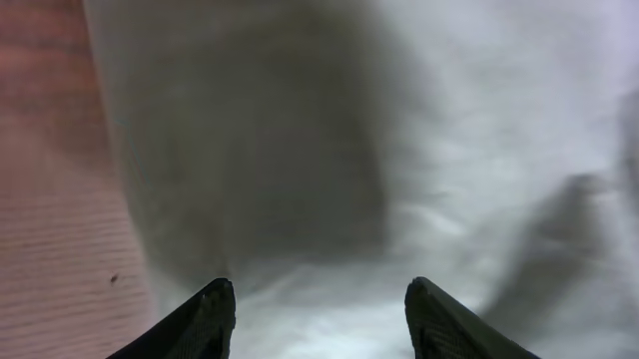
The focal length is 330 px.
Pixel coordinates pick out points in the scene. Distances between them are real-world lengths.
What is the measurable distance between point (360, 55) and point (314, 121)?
3.5cm

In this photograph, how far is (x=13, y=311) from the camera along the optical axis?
0.416 ft

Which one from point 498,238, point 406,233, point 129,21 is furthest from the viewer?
point 498,238

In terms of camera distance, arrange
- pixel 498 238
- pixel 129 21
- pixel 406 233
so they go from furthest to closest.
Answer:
1. pixel 498 238
2. pixel 406 233
3. pixel 129 21

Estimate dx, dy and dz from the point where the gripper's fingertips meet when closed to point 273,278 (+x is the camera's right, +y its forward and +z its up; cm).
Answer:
(-2.1, 4.9, -1.0)

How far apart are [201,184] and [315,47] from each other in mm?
73

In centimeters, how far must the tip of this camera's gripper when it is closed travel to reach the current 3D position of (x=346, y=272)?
5.9

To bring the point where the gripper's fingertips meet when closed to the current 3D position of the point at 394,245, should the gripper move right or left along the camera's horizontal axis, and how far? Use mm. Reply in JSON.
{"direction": "right", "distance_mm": 37}

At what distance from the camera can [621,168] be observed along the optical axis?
21.5cm

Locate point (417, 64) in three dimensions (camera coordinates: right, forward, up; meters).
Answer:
(0.044, 0.149, 0.053)

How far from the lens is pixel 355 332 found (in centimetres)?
15.5

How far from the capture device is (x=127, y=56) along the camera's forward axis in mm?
119

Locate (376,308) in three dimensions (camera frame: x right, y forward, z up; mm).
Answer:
(27, 158, -63)

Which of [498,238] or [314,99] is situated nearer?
[314,99]

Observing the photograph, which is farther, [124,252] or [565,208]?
[565,208]

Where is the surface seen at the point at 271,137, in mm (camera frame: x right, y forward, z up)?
(-21, 134, 18)

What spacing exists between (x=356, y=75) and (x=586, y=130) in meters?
0.165

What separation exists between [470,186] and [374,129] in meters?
0.073

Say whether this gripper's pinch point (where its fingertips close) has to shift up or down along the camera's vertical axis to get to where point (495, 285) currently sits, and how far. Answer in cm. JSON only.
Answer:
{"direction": "down", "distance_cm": 3.0}

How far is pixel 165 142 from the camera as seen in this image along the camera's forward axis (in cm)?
12.7

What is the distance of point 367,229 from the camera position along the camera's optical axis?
153 mm

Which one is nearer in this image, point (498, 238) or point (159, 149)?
point (159, 149)

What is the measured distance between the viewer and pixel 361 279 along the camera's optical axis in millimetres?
155

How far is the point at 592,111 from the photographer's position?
0.200m

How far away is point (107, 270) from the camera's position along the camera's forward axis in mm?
134

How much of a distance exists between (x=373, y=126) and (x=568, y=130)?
139 mm

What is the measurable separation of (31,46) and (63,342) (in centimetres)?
11.7
